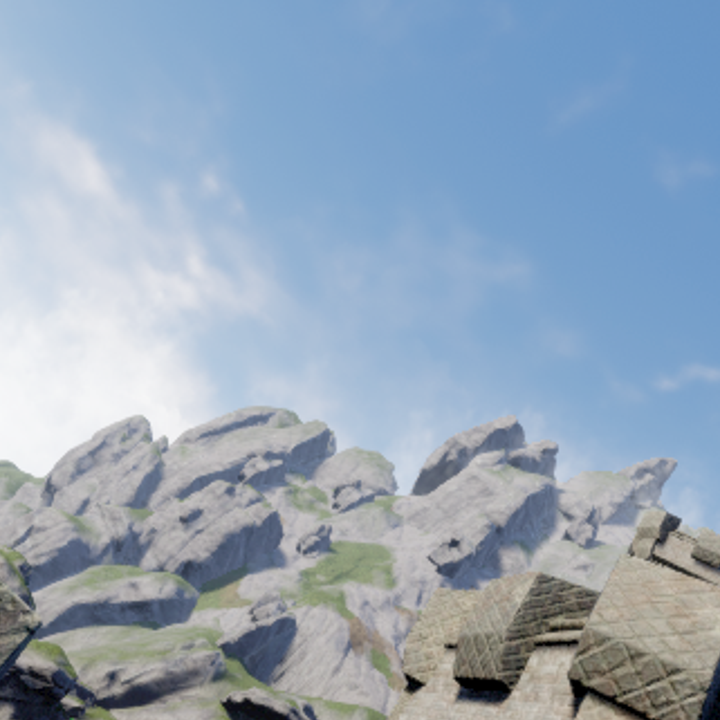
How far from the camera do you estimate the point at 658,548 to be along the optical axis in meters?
44.6

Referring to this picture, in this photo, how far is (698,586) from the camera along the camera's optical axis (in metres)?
9.70

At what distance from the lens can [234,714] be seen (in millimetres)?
69473

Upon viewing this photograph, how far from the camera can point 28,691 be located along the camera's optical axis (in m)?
54.1

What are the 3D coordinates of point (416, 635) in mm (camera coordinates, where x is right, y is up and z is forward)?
(896, -5231, 14001)

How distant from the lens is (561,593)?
468 inches

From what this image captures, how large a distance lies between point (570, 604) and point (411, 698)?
142 inches

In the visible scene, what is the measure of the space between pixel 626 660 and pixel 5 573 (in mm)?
66712

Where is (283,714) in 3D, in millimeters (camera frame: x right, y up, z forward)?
(-7875, -33902, 68380)

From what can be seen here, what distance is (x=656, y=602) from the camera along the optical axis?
9677 mm

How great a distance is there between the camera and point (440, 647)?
13.7m

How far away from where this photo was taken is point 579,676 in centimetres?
943

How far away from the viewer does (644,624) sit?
31.2 ft

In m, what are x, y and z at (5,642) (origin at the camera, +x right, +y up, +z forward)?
(-3.60, -2.87, 6.72)
